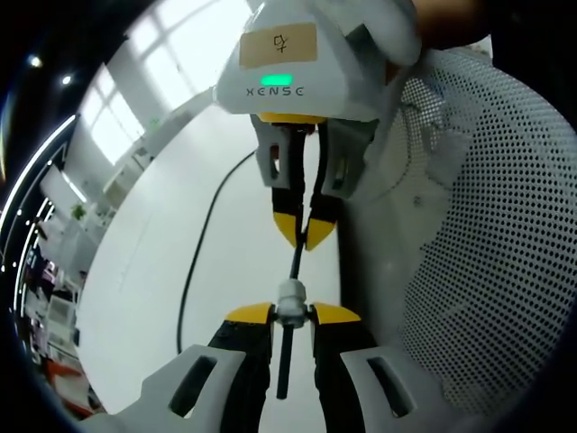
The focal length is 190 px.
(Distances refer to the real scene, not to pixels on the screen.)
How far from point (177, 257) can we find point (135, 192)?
778 millimetres

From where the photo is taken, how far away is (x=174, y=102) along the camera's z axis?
1.781m

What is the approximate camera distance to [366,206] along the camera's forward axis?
0.885 feet

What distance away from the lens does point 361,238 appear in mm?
244

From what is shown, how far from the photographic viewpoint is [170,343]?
0.220m

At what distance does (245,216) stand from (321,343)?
0.298m

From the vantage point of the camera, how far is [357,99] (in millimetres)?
45

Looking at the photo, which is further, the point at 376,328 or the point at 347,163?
the point at 376,328

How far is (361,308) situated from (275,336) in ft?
0.351

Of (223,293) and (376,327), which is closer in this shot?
(376,327)

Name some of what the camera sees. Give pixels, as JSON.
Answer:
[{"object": "thin black cable", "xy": [297, 255]}, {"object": "small white cable gland", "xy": [290, 302]}]

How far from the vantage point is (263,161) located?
0.138 meters

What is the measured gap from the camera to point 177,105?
1829 mm

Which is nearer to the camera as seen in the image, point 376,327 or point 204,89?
point 376,327

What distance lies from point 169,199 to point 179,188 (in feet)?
0.165

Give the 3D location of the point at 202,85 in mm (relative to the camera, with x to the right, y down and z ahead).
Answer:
(-1063, -1595, 1688)

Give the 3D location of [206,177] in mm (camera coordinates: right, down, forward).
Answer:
(-242, -119, 502)

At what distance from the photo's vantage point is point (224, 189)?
0.425 meters
